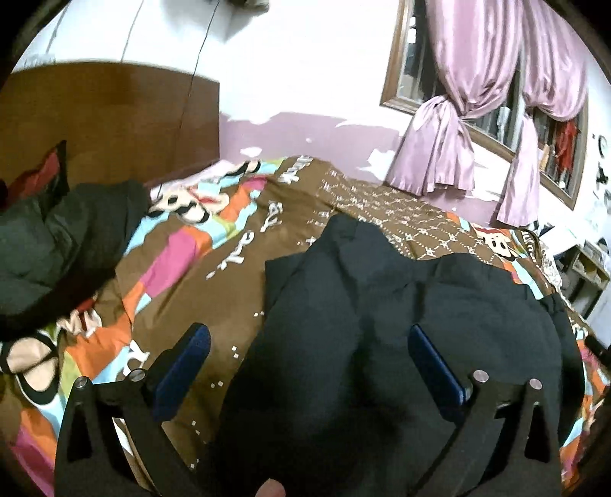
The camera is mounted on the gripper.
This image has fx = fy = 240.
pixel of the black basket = not visible
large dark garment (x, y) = (401,306)
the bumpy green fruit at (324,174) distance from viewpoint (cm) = can't see any bumpy green fruit
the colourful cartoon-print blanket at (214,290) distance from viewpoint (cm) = 33.6
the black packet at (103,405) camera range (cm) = no black packet visible
